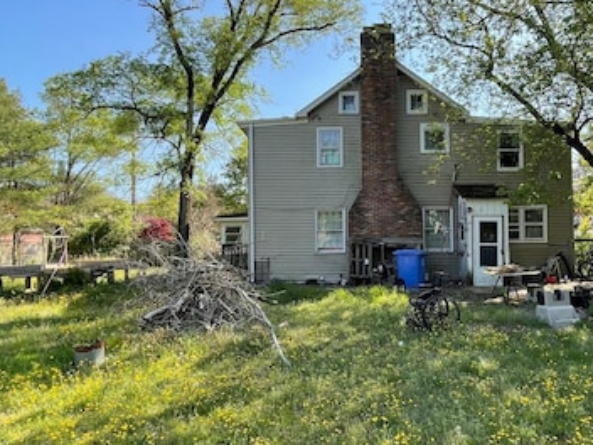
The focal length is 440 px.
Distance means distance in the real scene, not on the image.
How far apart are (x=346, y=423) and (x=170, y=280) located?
5935 mm

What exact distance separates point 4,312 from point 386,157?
11016 millimetres

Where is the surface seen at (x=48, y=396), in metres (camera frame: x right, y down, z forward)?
(-2.76, 2.00, 5.59)

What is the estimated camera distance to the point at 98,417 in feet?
16.1

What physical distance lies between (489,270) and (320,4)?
12.5 m

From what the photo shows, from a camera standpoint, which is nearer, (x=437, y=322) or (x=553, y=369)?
(x=553, y=369)

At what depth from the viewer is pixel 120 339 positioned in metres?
7.95

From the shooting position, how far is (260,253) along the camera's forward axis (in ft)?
53.4

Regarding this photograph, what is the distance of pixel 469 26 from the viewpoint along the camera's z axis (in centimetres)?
1138

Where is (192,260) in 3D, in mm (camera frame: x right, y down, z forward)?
(-1919, 752, 9163)

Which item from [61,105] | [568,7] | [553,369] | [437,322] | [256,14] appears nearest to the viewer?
[553,369]

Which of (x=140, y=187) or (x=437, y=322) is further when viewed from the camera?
(x=140, y=187)

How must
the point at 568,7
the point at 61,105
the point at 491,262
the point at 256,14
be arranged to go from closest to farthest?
the point at 568,7 → the point at 491,262 → the point at 256,14 → the point at 61,105

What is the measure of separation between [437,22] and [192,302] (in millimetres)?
9543

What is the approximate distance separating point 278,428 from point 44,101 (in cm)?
2387

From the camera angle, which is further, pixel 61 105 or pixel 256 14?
pixel 61 105

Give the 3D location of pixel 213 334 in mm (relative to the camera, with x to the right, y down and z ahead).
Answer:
(-1381, 1993, 8188)

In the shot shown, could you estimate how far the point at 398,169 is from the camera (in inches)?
594

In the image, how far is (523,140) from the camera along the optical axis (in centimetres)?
1215

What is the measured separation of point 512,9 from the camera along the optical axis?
1068 cm

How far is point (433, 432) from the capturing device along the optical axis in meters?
3.92

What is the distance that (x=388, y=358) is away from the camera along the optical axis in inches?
247

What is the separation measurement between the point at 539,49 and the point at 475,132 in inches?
160
